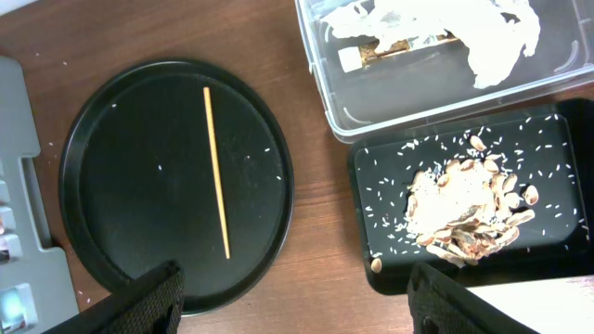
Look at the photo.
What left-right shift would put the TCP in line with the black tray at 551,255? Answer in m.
Right by 0.301m.
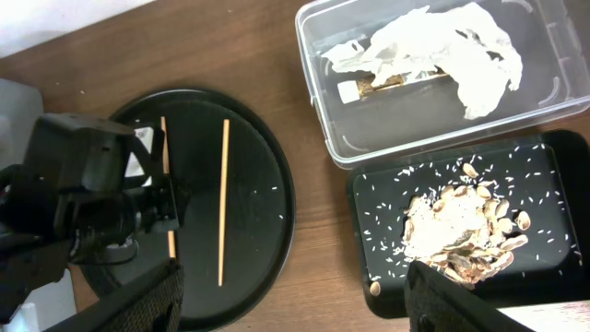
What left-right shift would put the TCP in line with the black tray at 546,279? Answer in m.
Right by 0.304m.
